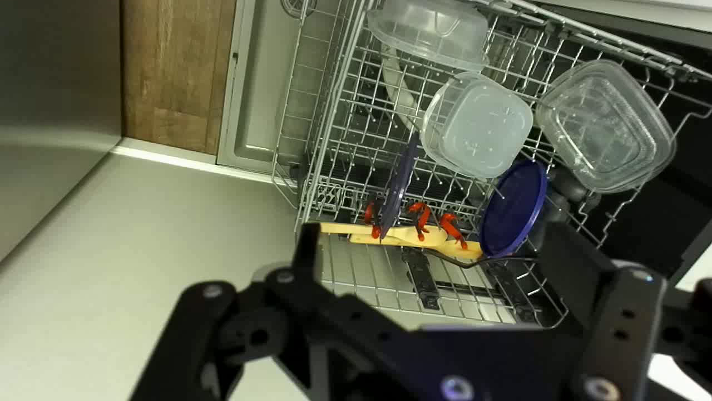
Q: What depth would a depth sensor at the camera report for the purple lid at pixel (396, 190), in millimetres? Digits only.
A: 606
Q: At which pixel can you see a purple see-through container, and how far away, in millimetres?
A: not visible
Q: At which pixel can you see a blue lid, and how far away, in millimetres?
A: (512, 209), 704 millimetres
